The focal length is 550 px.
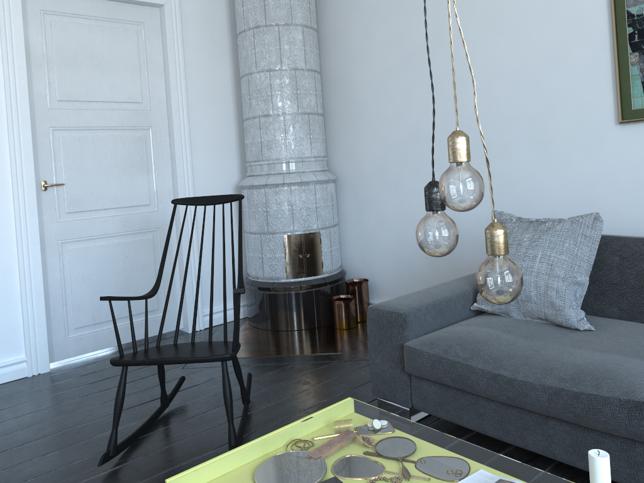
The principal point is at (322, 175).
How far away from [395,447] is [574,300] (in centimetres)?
936

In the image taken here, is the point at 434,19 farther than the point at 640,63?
Yes

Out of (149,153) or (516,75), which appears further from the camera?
(149,153)

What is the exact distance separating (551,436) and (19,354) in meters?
2.94

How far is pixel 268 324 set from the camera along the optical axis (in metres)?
3.88

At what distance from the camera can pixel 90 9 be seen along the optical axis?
3.68 meters

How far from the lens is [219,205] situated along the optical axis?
13.8 ft

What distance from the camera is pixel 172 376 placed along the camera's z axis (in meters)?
3.11

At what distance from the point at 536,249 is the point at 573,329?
351 mm

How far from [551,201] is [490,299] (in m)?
2.31

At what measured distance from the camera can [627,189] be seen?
2692mm

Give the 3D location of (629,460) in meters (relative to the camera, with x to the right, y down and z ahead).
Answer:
(0.92, 0.85, 1.65)

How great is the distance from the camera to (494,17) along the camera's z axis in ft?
10.4

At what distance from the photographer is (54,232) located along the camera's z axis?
11.4ft

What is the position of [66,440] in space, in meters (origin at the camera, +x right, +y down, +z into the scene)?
(-1.11, 1.16, 2.42)

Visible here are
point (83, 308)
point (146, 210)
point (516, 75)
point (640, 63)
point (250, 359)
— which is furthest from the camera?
point (146, 210)

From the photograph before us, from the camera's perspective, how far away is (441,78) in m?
3.48

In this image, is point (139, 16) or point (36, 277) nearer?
point (36, 277)

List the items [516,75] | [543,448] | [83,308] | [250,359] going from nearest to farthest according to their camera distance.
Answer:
[543,448] < [516,75] < [250,359] < [83,308]

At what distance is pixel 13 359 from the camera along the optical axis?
3.25 m

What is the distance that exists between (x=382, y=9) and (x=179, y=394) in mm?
2719

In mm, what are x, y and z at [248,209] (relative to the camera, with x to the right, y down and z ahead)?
(-534, 243, 4004)

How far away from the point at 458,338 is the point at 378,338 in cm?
36
